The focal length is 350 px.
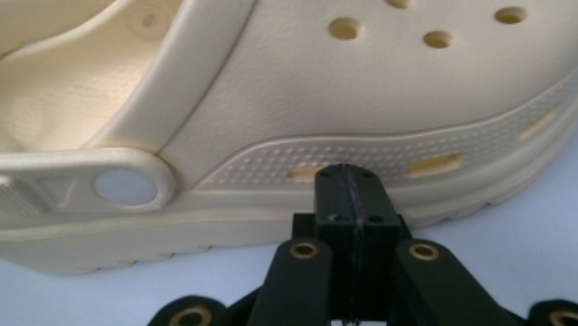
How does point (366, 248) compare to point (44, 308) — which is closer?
point (366, 248)

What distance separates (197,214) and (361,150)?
66 mm

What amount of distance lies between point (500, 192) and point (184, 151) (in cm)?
13.3

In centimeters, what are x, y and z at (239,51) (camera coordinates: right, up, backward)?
(-1.2, 2.7, -8.5)

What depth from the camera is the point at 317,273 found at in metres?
0.07

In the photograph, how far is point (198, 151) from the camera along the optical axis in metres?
0.10

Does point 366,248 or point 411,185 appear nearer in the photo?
point 366,248

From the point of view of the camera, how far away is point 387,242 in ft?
0.25

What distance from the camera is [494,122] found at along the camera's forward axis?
4.80 inches

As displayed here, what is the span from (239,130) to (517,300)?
0.13m

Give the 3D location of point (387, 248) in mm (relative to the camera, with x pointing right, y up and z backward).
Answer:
(22, -19, -76)

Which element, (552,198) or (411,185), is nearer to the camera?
(411,185)

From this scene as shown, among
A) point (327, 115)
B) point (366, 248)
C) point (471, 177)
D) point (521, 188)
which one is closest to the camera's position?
point (366, 248)

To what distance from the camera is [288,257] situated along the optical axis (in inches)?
2.75

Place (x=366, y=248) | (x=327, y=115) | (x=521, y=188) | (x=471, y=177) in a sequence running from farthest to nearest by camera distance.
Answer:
(x=521, y=188) → (x=471, y=177) → (x=327, y=115) → (x=366, y=248)

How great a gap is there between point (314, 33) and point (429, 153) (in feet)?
0.21

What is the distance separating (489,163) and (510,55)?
42mm

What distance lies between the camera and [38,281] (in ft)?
0.58

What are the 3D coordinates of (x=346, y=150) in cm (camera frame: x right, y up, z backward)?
(1.7, 0.4, -10.2)

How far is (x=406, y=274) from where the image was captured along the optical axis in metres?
0.07

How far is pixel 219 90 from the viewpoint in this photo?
0.307ft

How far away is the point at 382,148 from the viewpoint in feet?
0.33

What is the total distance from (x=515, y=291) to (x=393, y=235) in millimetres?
100
